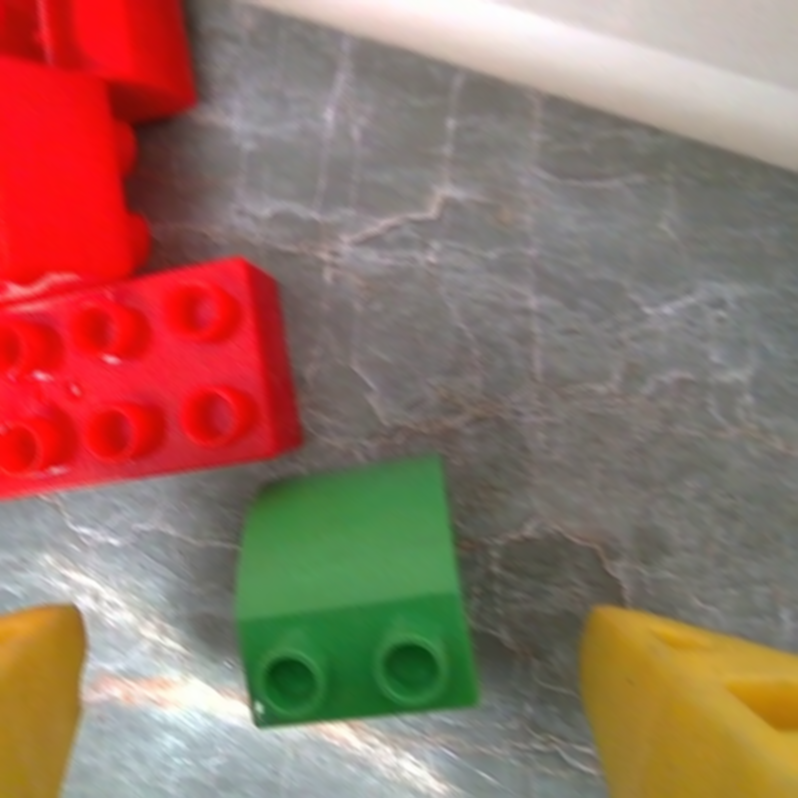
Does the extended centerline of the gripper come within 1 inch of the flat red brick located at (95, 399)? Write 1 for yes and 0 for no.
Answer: 0
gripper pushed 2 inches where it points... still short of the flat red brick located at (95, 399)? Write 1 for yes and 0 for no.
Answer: 0
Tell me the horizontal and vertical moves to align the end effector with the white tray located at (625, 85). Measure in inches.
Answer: 1 inch to the right and 3 inches up
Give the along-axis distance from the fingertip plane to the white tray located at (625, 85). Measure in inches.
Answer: 1 inch
